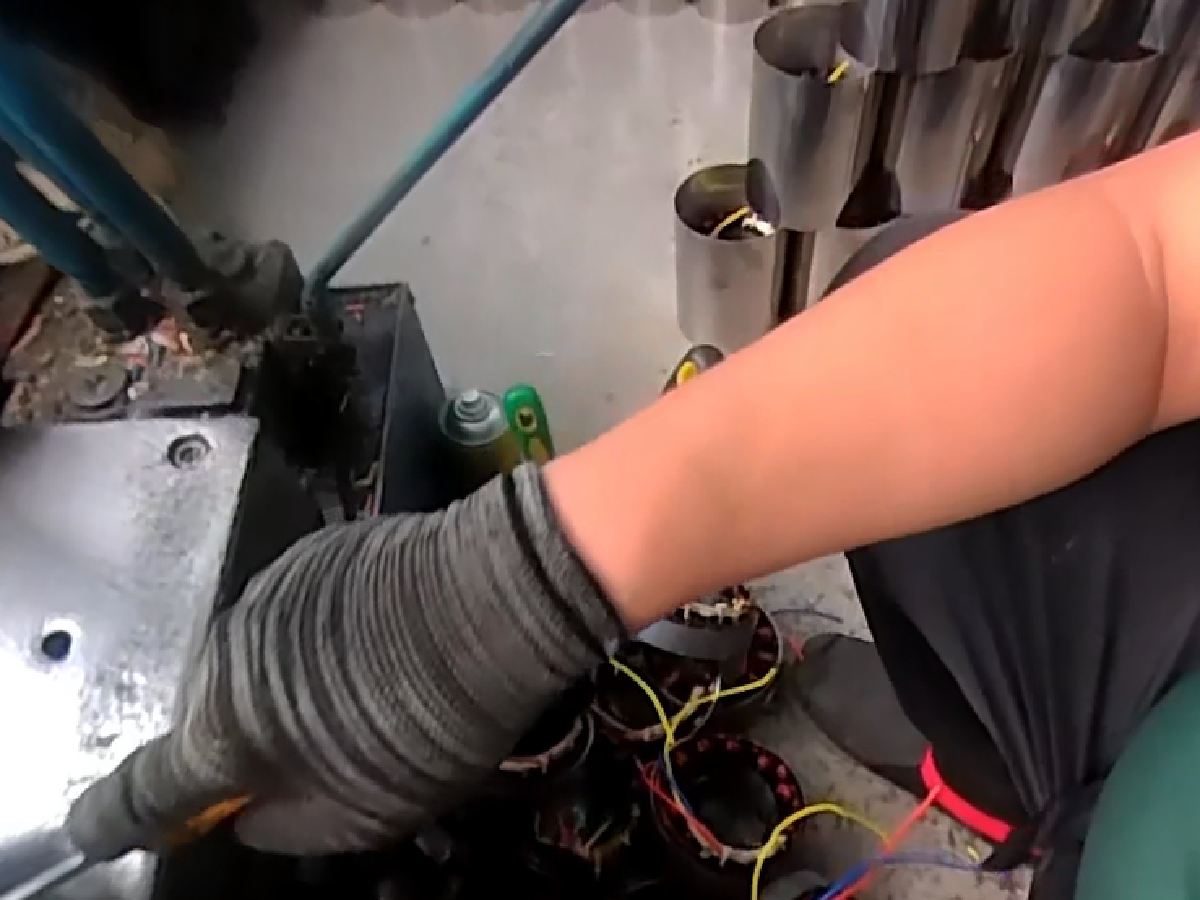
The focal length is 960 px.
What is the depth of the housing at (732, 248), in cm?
106.5
